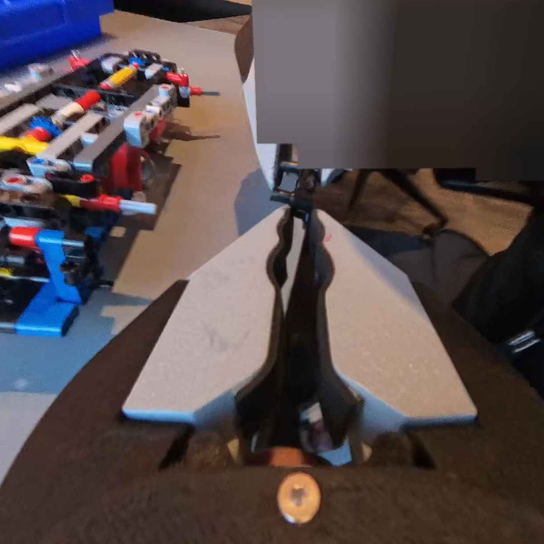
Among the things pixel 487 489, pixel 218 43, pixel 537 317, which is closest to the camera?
pixel 487 489

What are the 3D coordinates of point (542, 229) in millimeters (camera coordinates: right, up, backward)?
(184, 30, -227)

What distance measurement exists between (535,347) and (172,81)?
0.296m

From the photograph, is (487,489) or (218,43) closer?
(487,489)

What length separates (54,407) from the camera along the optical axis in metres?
0.071

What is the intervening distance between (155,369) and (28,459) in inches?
0.89

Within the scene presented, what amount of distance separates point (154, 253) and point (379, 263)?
0.169 m

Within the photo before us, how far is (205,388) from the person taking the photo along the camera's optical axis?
7.2 cm

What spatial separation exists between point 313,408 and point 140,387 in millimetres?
124

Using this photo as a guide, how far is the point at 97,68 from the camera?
0.242 m

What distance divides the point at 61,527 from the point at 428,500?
1.97 inches

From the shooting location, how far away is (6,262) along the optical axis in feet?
0.459

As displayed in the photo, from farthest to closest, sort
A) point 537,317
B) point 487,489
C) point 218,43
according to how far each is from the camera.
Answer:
point 218,43, point 537,317, point 487,489

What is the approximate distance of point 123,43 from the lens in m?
0.419

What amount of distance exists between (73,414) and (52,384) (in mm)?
131

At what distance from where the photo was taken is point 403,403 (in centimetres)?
6.6

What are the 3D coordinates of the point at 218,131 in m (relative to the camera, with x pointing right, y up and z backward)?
(-0.047, 0.129, -0.323)

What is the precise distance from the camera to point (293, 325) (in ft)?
0.684

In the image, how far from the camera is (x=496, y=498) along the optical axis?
5.2 cm

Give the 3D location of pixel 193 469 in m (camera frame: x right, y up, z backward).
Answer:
(-0.012, -0.030, -0.060)

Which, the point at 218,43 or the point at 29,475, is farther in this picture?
the point at 218,43

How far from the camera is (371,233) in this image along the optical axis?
0.397 meters
